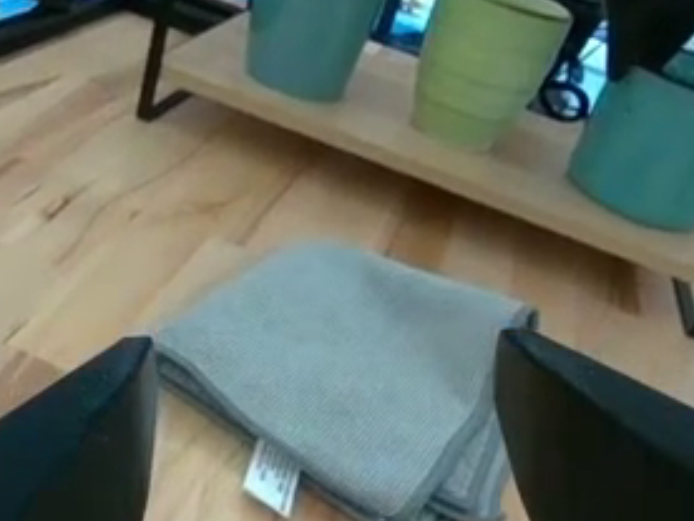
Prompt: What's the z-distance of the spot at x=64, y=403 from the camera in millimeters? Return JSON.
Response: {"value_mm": 81}

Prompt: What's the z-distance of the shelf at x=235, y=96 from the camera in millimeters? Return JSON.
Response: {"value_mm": 553}

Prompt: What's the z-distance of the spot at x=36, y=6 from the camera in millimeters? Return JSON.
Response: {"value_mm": 655}

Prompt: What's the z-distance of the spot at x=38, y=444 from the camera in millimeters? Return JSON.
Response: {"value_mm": 71}

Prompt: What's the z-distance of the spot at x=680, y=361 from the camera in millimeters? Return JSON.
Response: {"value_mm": 523}

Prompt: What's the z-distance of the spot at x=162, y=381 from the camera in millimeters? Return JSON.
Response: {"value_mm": 357}

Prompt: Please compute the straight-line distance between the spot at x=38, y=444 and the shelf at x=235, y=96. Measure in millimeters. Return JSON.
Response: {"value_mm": 501}

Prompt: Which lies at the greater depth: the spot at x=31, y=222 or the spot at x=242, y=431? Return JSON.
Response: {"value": "spot at x=31, y=222"}

